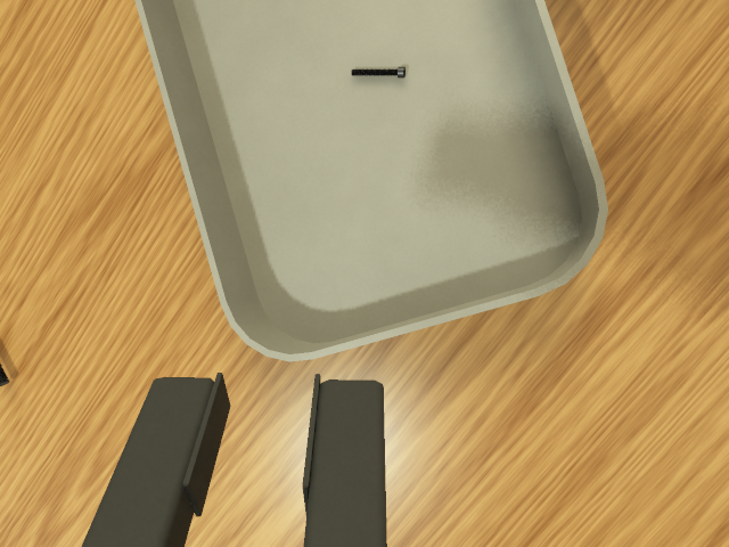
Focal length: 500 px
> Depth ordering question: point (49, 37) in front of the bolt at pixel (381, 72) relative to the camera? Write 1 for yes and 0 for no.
0
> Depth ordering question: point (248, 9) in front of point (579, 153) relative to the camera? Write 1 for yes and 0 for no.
0
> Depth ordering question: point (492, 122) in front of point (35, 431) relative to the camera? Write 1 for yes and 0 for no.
1
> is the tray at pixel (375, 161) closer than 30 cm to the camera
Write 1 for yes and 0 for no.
1
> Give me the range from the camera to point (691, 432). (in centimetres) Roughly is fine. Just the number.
20
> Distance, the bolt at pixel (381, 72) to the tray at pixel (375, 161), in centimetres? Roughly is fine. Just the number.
4
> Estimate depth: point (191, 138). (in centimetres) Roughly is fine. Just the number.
22
